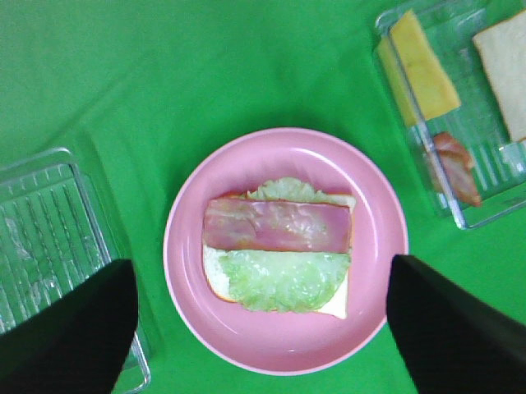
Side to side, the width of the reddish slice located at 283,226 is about 4.2 cm.
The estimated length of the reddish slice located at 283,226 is 12.6 cm.
